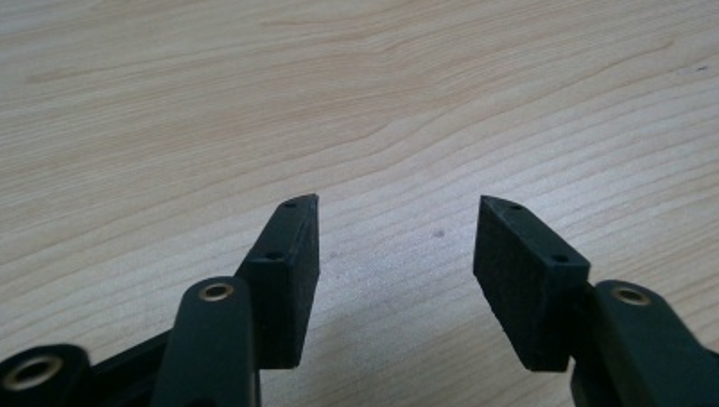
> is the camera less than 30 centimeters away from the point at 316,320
Yes.
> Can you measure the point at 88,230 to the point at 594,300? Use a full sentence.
The Euclidean distance from the point at 88,230 to the point at 594,300 measures 15.9 centimeters.
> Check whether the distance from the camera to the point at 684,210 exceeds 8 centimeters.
Yes.
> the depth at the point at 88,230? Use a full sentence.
Measured from the camera, the point at 88,230 is 14.2 centimeters away.
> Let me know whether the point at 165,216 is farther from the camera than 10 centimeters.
Yes.
